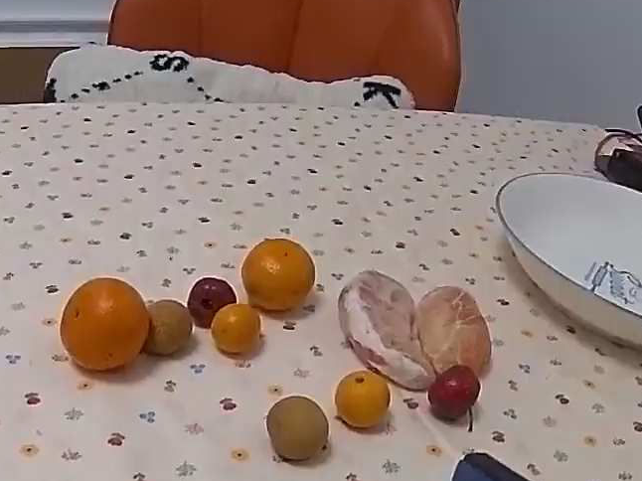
I want the one farther from the camera, the white bowl or the red fruit @ (211, 295).
(A) the red fruit
(B) the white bowl
=> (B)
open gripper how much for the large orange @ (106, 313)?
(A) 0.085 m
(B) 0.040 m
=> (B)
Say the depth of the large orange @ (106, 313).
(A) 0.074 m
(B) 0.690 m
(C) 0.156 m
(D) 0.328 m
=> (D)
